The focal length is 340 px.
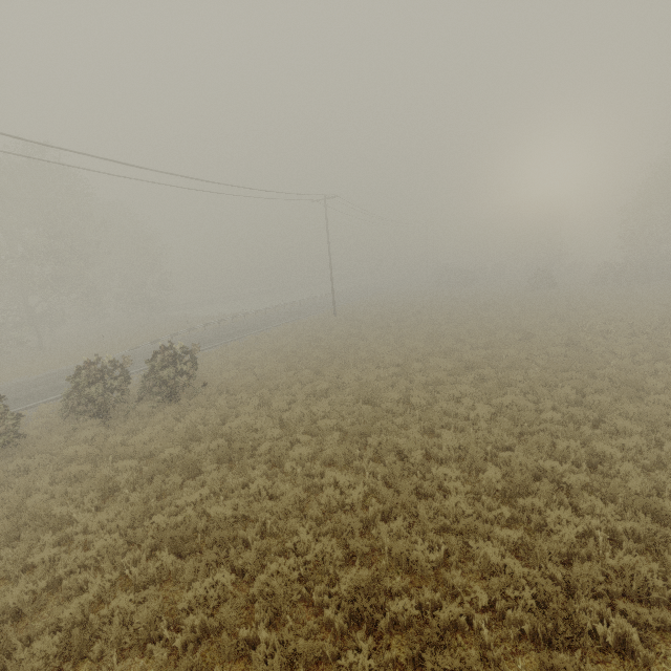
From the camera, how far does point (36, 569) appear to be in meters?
6.51

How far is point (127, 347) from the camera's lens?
100 ft

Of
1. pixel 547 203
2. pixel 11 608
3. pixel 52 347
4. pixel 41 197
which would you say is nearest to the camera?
pixel 11 608

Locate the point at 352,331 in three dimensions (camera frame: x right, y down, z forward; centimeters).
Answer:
(136, -29, 2631)

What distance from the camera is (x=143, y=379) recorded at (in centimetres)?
1557

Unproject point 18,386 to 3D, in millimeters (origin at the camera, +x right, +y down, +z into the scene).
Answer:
(-19172, 3074, 20281)

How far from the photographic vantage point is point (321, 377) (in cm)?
1623

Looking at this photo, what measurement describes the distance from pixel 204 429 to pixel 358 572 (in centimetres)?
820

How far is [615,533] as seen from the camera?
6402 mm

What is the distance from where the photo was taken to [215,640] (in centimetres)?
510

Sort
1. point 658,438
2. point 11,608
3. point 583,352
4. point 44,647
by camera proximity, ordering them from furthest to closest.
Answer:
point 583,352 > point 658,438 > point 11,608 > point 44,647

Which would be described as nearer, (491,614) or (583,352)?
(491,614)

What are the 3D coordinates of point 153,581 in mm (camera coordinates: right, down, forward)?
(-3501, 4732, 6457)

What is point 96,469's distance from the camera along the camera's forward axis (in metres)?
10.2

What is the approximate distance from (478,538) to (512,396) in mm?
6464

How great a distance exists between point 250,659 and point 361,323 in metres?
25.7

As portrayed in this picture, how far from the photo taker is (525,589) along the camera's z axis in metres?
5.29

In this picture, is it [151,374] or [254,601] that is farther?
[151,374]

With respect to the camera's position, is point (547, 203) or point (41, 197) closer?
point (41, 197)
